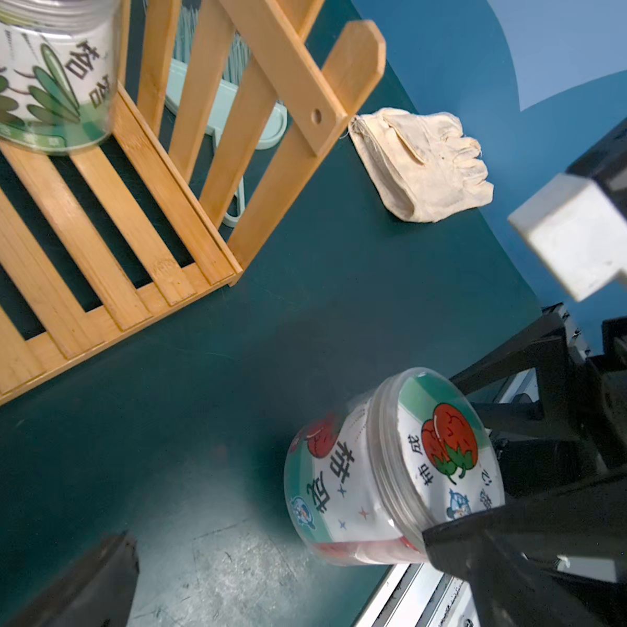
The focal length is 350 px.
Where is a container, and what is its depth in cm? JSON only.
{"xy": [391, 468], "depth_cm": 14.9}
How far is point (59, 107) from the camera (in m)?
0.179
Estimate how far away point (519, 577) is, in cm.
7.3
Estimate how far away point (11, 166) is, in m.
0.203
